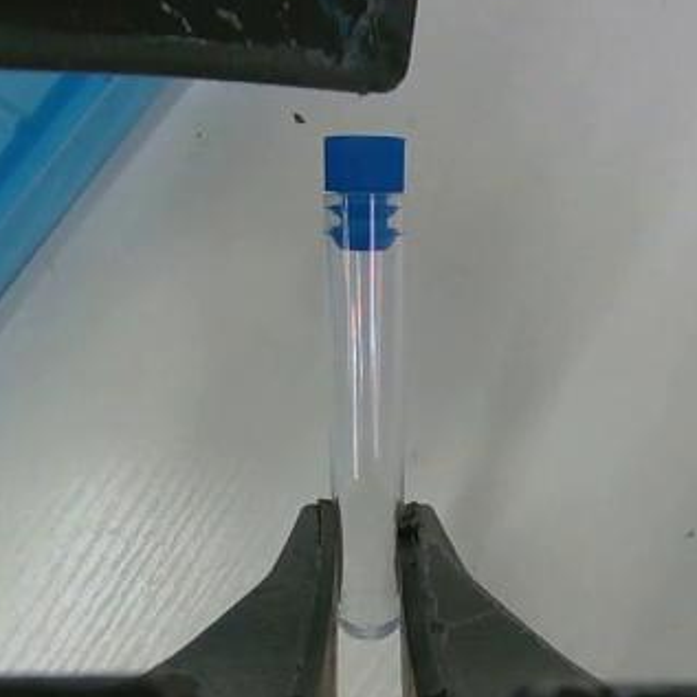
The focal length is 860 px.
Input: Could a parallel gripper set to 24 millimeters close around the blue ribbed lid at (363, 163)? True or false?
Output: true
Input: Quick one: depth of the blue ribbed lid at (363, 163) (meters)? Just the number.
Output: 0.129
